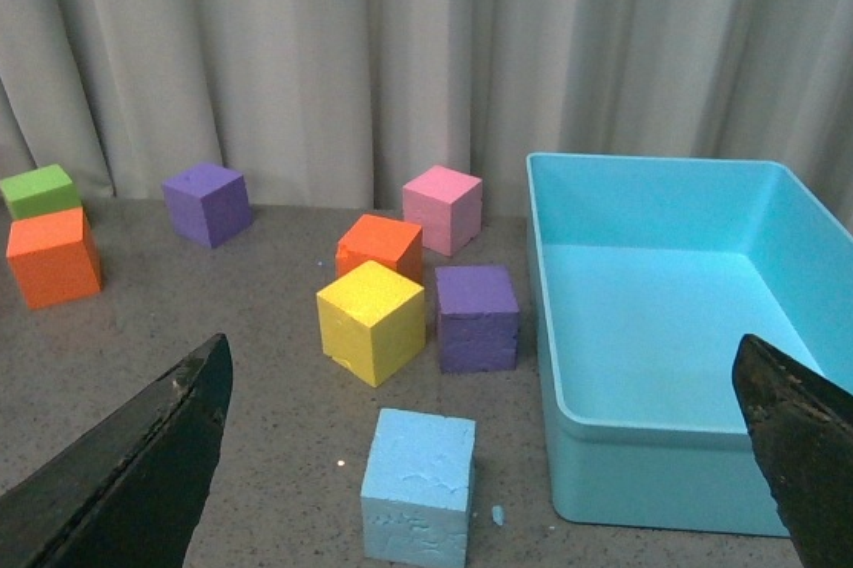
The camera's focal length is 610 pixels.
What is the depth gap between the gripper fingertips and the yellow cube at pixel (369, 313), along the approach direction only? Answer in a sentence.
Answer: The remaining forward travel before the fingers are even with the yellow cube at pixel (369, 313) is 27 cm.
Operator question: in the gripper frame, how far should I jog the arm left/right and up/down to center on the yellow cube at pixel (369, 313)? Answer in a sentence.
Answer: The alignment correction needed for the yellow cube at pixel (369, 313) in the gripper's frame is 5 cm left and 22 cm down.
